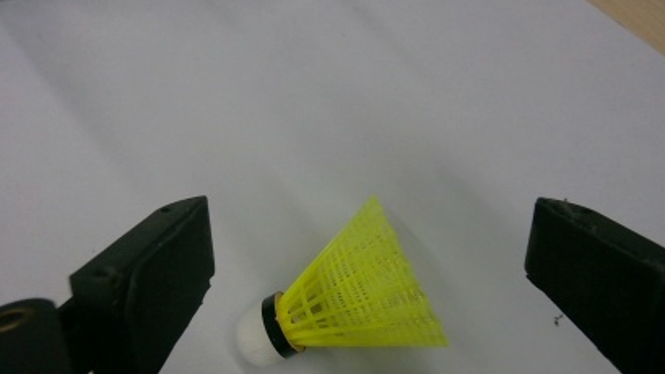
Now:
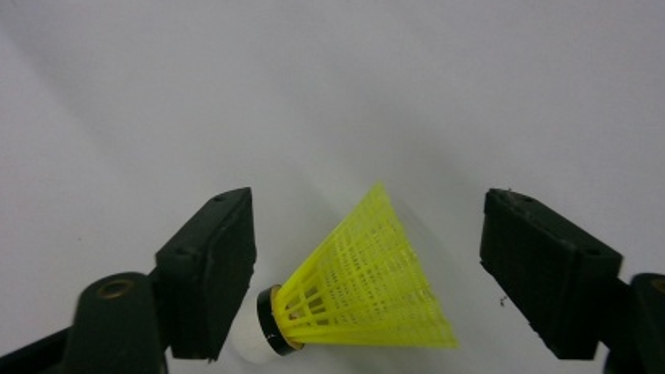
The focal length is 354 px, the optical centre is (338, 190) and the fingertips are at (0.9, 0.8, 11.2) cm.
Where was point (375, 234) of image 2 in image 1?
[371, 243]
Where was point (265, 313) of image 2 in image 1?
[270, 317]
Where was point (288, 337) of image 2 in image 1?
[291, 340]
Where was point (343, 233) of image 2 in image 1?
[342, 241]
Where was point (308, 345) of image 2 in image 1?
[309, 347]
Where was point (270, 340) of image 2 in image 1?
[275, 343]
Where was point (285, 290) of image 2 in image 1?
[288, 295]
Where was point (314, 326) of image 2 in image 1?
[315, 328]
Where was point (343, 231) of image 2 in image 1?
[342, 239]
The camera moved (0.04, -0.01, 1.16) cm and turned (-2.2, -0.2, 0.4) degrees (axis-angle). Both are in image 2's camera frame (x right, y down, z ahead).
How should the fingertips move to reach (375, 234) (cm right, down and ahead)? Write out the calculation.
Same point in image 1: (371, 243)
Lens distortion: small
Without the rotation = (371, 243) rotated by (2.2, 0.2, -0.4) degrees = (372, 229)
Parallax in y = 229 - 234 = -5 px, too small to triangulate
Depth by eye ≈ 11.0 cm
Right of the camera = (x - centre x) · depth / focal length = (375 - 338) · 11.0 / 354 = 1.1 cm
Down from the camera = (y - centre y) · depth / focal length = (234 - 190) · 11.0 / 354 = 1.4 cm
Offset = (right, down, depth) - fingertips = (1.1, 1.4, 11.0) - (0.9, 0.8, 11.2) = (0.2, 0.6, -0.2) cm
Is that point where the fingertips would close? yes
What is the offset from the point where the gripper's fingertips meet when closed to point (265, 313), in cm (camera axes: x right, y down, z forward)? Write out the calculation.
Same point in image 1: (270, 317)
Lens distortion: small, but the shift is too small to rely on once the turn is undone
Depth by eye ≈ 12.7 cm
Right of the camera = (x - centre x) · depth / focal length = (265 - 338) · 12.7 / 354 = -2.6 cm
Down from the camera = (y - centre y) · depth / focal length = (313 - 190) · 12.7 / 354 = 4.4 cm
Offset = (right, down, depth) - fingertips = (-2.6, 4.4, 12.7) - (0.9, 0.8, 11.2) = (-3.5, 3.6, 1.5) cm
Is that point where the fingertips would close? no
